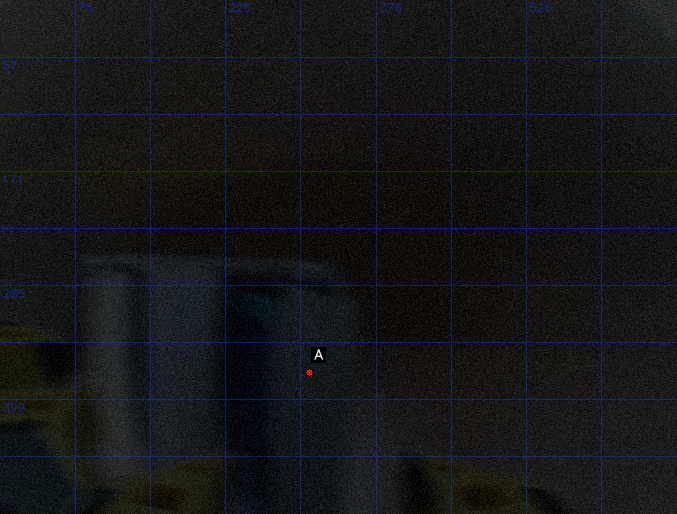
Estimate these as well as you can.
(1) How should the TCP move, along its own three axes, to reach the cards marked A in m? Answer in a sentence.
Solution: The TCP reaches the cards marked A after a tool-frame translation of 0.008 m left, 0.031 m up and 0.001 m forward.
